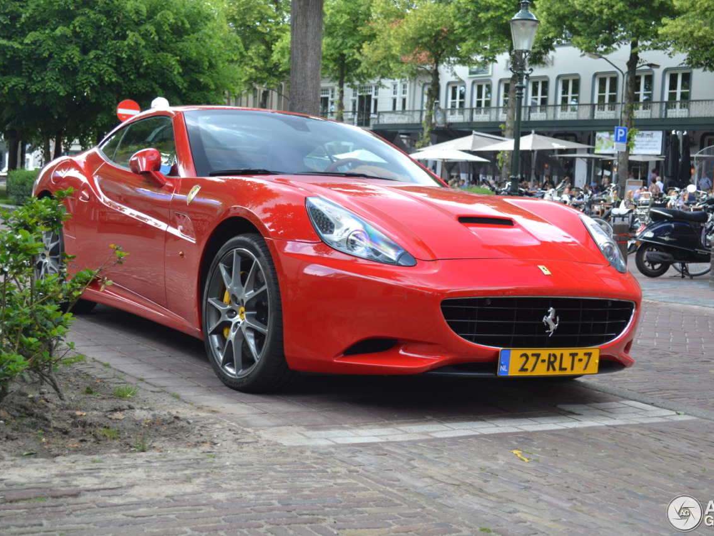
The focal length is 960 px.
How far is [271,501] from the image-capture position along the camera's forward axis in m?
3.02

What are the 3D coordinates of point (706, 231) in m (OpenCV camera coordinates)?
(5.62, -0.58, 15.45)

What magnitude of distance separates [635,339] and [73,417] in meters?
5.19

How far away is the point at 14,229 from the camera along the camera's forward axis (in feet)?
12.8

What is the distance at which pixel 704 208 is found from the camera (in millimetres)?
16389

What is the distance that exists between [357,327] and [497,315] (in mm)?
626

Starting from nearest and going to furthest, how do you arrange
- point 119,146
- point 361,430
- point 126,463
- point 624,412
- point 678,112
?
point 126,463 → point 361,430 → point 624,412 → point 119,146 → point 678,112

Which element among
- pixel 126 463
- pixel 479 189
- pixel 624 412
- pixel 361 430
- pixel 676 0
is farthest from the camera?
pixel 676 0

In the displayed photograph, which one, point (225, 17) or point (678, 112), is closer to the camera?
point (225, 17)

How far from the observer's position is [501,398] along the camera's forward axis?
4953mm

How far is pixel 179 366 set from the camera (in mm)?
5301

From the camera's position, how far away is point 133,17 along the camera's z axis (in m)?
29.4

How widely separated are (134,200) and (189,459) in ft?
8.53

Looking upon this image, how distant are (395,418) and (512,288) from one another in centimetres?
79

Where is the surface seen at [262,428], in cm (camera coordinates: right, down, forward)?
(-39, 66, 398)

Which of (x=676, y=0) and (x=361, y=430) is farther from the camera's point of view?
(x=676, y=0)

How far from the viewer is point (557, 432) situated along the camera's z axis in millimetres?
4250

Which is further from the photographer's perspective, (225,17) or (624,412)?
(225,17)

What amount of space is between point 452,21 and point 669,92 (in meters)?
12.6

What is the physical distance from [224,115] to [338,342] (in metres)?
2.07

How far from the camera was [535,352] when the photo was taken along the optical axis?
170 inches

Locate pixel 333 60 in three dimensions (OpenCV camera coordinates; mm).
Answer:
(-1322, -11487, 53344)

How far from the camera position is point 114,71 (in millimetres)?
28909
